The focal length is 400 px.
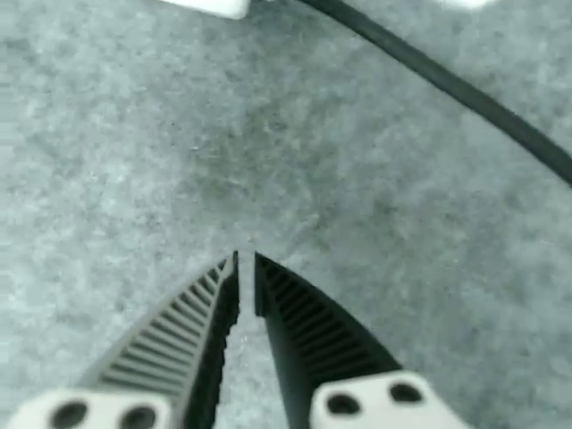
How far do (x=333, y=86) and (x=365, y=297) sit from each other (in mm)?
69

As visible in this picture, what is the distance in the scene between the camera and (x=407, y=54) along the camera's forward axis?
0.117 m

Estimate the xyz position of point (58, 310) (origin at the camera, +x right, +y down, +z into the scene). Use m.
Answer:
(-0.086, 0.037, 0.155)

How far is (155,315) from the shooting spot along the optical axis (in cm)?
9.6

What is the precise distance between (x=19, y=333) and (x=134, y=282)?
0.057 m

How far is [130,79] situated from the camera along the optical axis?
131 mm

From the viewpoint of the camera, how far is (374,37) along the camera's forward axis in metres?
0.118

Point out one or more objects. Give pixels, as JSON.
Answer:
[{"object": "black cable", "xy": [447, 85]}]

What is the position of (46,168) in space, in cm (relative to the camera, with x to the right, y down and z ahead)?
(-8.3, -1.6, 14.3)

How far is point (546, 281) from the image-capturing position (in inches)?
4.92

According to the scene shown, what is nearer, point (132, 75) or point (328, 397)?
point (328, 397)

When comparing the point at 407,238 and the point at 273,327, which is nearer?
the point at 273,327

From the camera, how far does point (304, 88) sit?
0.124 m

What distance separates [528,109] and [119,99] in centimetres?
12.5

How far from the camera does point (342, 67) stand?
12.1cm

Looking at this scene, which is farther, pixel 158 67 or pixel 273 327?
pixel 158 67

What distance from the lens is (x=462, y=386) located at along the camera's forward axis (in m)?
0.136

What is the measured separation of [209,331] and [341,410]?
36 millimetres
